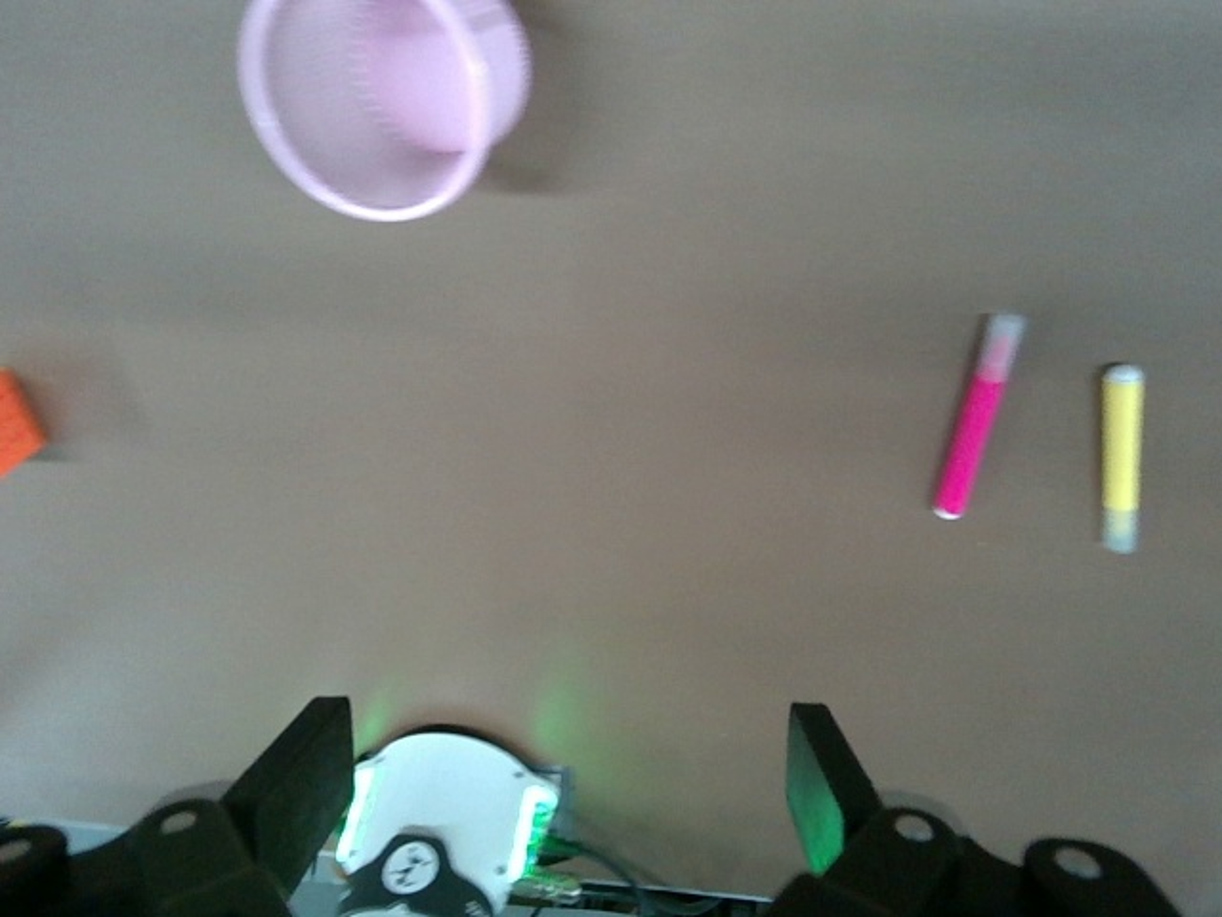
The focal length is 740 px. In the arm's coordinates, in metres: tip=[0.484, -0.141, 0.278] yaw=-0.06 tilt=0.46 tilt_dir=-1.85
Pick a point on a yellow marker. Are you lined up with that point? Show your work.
Yellow marker: pixel (1121, 381)
Spot straight below the gripper: (650, 316)
Error right in the picture: about 0.254 m
Error up in the picture: about -0.031 m
Picture right, in the arm's axes = (cos(yaw), sin(yaw)) = (cos(-0.06), sin(-0.06)) = (0.998, -0.060)
Picture up, in the arm's axes = (-sin(yaw), cos(yaw)) = (0.060, 0.998)
Move = error right * picture right + error up * picture up = 0.254 * (0.998, -0.060) + (-0.031) * (0.060, 0.998) = (0.252, -0.046) m
Goal = tip + move = (0.484, -0.141) + (0.252, -0.046) = (0.736, -0.187) m
Distance to move = sqrt(0.252^2 + (-0.046)^2) = 0.256 m
Lined up (within 0.02 m)? 0.256 >= 0.02, so no
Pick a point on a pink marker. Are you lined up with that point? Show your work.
Pink marker: pixel (1003, 333)
Spot straight below the gripper: (650, 316)
Error right in the picture: about 0.187 m
Error up in the picture: about -0.005 m
Picture right, in the arm's axes = (cos(yaw), sin(yaw)) = (cos(-0.06), sin(-0.06)) = (0.998, -0.060)
Picture up, in the arm's axes = (-sin(yaw), cos(yaw)) = (0.060, 0.998)
Move = error right * picture right + error up * picture up = 0.187 * (0.998, -0.060) + (-0.005) * (0.060, 0.998) = (0.186, -0.016) m
Goal = tip + move = (0.484, -0.141) + (0.186, -0.016) = (0.670, -0.157) m
Distance to move = sqrt(0.186^2 + (-0.016)^2) = 0.187 m
Lined up (within 0.02 m)? 0.187 >= 0.02, so no
